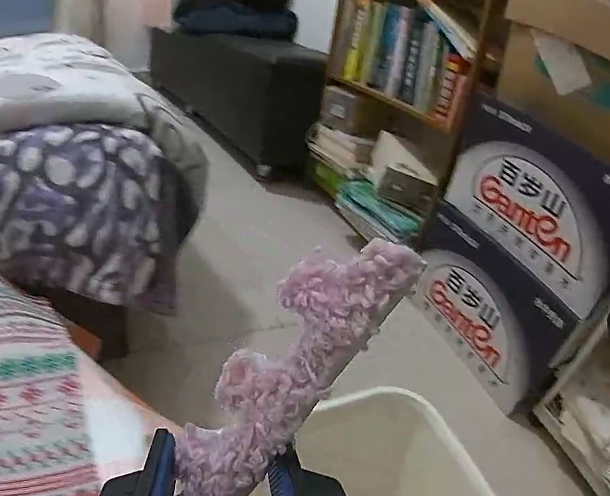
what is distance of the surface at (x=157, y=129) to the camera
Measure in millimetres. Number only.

541

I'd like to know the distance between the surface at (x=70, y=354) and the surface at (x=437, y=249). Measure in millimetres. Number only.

724

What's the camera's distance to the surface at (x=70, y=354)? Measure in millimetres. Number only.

293

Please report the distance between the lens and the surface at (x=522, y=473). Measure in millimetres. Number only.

607

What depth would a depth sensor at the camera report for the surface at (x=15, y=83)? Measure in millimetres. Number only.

471

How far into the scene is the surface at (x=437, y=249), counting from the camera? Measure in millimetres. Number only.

853

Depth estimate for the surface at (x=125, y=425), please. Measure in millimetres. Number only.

253

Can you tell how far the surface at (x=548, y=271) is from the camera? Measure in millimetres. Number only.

649

